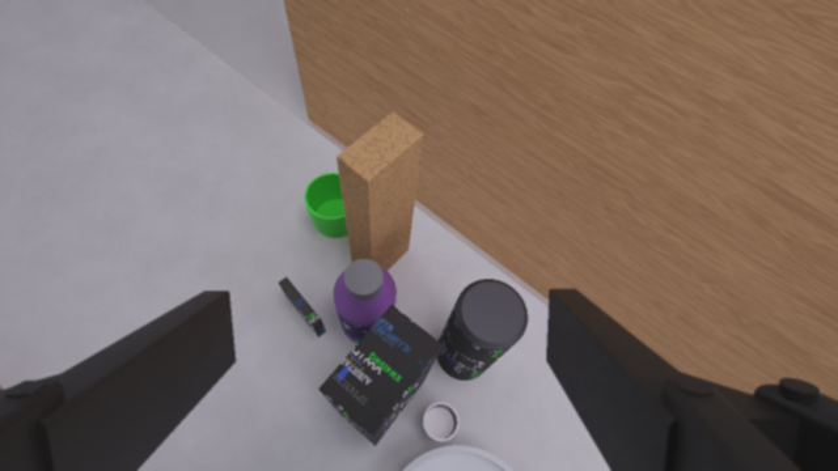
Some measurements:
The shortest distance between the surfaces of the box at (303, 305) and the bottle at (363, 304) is 0.6 inches.
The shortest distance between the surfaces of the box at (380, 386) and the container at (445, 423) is 0.7 inches.
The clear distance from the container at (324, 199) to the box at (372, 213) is 1.1 inches.
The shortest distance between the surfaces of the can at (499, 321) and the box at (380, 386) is 0.8 inches.
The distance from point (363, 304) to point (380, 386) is 3.5 inches.
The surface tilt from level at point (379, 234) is 90°.
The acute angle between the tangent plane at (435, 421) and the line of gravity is 90°.
